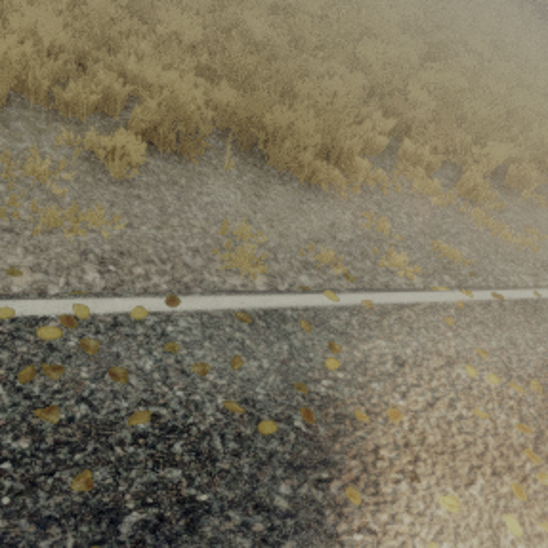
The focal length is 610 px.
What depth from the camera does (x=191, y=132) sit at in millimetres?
6654

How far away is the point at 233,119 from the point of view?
747 cm

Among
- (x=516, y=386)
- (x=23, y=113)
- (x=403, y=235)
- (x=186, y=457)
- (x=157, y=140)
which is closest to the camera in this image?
(x=186, y=457)

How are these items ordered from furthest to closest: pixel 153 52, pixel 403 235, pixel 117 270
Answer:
pixel 153 52, pixel 403 235, pixel 117 270

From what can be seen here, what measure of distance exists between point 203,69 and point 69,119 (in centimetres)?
275

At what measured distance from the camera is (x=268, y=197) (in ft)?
22.5

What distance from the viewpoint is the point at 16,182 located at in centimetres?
541

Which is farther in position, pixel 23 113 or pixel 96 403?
pixel 23 113

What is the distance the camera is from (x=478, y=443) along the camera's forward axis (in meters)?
4.61

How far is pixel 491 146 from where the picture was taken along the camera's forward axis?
1007 cm

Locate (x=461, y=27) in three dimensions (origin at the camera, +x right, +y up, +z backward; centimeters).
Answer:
(500, 640, -1719)

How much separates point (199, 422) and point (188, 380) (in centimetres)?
36

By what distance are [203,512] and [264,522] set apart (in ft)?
1.20

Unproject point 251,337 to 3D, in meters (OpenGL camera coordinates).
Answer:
(-0.17, -0.51, -4.70)

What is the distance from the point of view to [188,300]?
189 inches

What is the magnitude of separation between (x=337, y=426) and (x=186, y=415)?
1.10 metres

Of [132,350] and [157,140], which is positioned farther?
[157,140]

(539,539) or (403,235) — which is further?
(403,235)

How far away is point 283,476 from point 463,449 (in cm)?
160

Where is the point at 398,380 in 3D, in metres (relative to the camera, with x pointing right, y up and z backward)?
(1.02, -0.89, -4.89)

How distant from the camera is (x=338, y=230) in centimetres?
691

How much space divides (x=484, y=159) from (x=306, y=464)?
6746 mm

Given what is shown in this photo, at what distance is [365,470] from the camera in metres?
3.97
